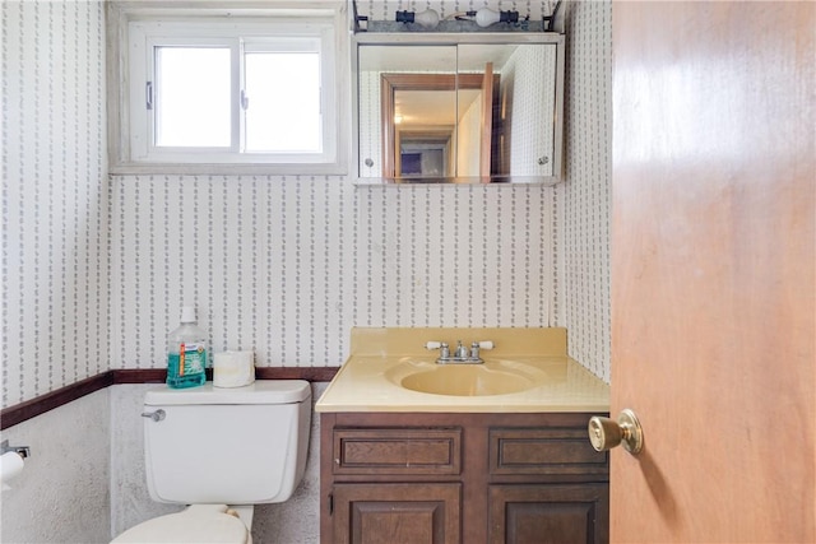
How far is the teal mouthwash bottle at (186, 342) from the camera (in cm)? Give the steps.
Endpoints: (188, 306), (186, 388)
True size ≈ 26.3 cm
Size in the image = √((188 − 186)² + (388 − 306)²) = 82 px
Focal length ≈ 450 px
Distance = focal length × true size / size in the image = 450 × 26.3 / 82 = 144.3 cm
